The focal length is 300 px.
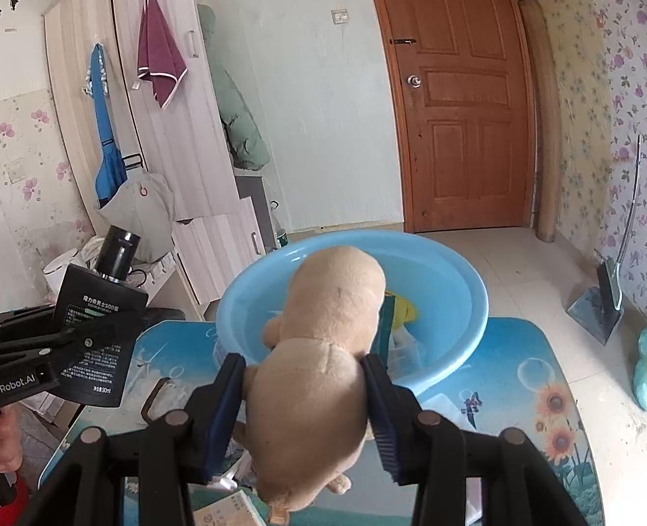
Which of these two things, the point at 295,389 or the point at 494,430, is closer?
the point at 295,389

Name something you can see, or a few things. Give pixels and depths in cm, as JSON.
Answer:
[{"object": "tan plush toy", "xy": [317, 382], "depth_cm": 9.2}, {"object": "picture-printed table", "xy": [527, 367], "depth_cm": 25.3}, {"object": "light blue basin", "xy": [468, 304], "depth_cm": 23.7}]

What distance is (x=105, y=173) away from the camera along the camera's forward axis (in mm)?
780

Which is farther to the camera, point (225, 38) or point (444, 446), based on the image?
point (225, 38)

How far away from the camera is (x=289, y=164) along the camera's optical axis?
1.578m

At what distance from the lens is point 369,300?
128 millimetres

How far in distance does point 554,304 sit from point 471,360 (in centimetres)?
113.6

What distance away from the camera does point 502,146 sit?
1401mm

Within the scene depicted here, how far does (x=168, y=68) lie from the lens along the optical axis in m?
0.661

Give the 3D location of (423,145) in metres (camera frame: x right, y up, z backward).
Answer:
(0.541, 0.631, -1.462)

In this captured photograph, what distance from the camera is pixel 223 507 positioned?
0.517 feet

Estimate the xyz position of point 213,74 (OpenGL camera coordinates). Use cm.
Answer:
(-45.8, 82.6, -105.5)

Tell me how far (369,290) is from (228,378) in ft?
0.228

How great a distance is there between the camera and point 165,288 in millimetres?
1099

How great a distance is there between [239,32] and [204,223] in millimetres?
1056

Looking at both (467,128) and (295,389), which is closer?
(295,389)

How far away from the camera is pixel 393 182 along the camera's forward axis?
159.2cm

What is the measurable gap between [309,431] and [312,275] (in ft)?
0.218
